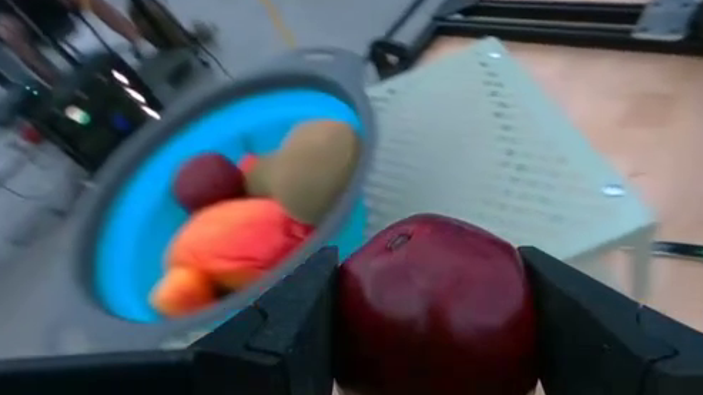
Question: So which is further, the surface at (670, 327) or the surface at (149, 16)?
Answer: The surface at (149, 16) is the farther one.

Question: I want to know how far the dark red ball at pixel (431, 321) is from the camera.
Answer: Depth: 8.1 cm.

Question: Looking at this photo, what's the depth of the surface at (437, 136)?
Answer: 34.6 cm.

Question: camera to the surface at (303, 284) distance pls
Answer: Around 8.6 cm.

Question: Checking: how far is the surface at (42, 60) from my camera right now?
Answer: It's roughly 258.5 cm from the lens.

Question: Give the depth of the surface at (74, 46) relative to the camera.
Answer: It's roughly 274.6 cm from the lens.

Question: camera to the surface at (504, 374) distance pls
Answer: Estimated at 8.2 cm.

